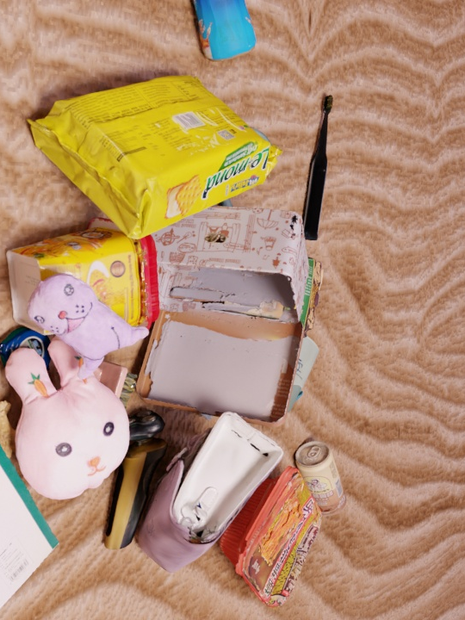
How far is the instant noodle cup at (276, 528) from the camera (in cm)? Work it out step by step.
Endpoints: (307, 485), (239, 575)
Actual span ≈ 15.9 cm
Apparent span = √((307 − 239)² + (575 − 485)²) = 113 px
Focal length ≈ 790 px
Distance from the camera = focal length × actual span ÷ apparent span = 790 × 15.9 ÷ 113 = 111.2 cm
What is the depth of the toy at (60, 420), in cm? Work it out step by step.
Endpoints: (57, 338), (57, 500)
Actual span ≈ 16.0 cm
Apparent span = 500 − 338 = 162 px
Distance from the camera = focal length × actual span ÷ apparent span = 790 × 16.0 ÷ 162 = 78.0 cm
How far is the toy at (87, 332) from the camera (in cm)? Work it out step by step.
Endpoints: (50, 276), (112, 351)
Actual span ≈ 9.0 cm
Apparent span = √((112 − 50)² + (351 − 276)²) = 97 px
Distance from the camera = focal length × actual span ÷ apparent span = 790 × 9.0 ÷ 97 = 73.3 cm
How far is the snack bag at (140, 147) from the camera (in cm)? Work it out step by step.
Endpoints: (29, 121), (281, 152)
Actual span ≈ 26.4 cm
Apparent span = √((281 − 29)² + (152 − 121)²) = 254 px
Distance from the camera = focal length × actual span ÷ apparent span = 790 × 26.4 ÷ 254 = 82.1 cm
